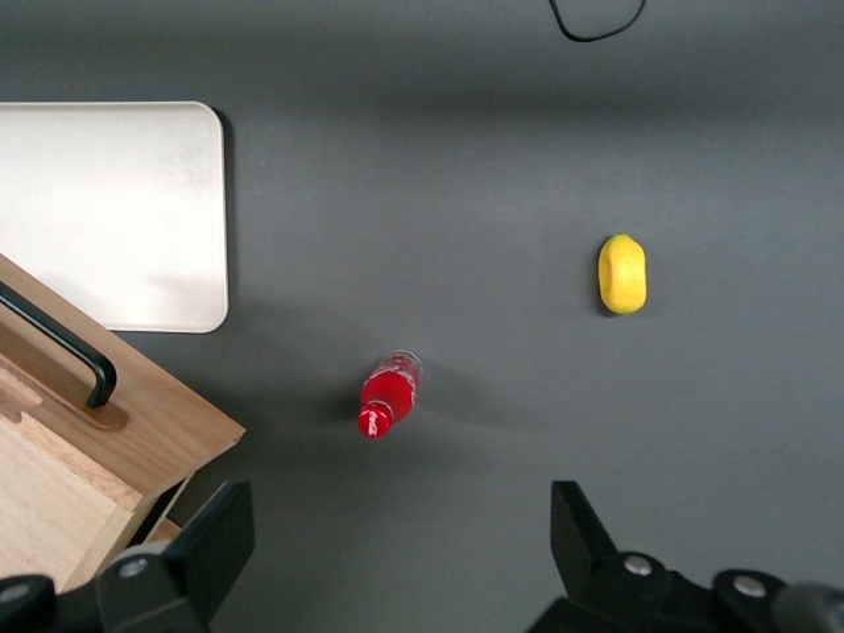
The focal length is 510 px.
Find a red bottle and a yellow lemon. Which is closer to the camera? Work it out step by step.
Red bottle: at (388, 394), depth ≈ 46.0 cm
Yellow lemon: at (623, 280), depth ≈ 53.0 cm
Depths: 46.0 < 53.0
Answer: red bottle
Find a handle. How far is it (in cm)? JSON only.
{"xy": [24, 309], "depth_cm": 31.8}
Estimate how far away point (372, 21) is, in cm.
56.2
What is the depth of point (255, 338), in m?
0.617
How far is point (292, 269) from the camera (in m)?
0.603
